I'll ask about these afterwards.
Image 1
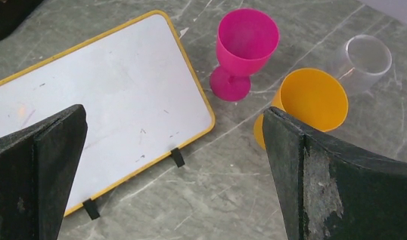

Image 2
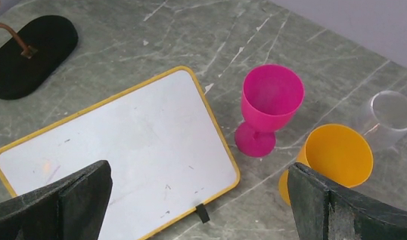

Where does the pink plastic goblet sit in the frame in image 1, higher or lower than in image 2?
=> higher
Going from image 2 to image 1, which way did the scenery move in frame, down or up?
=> up
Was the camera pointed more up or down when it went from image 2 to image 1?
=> down
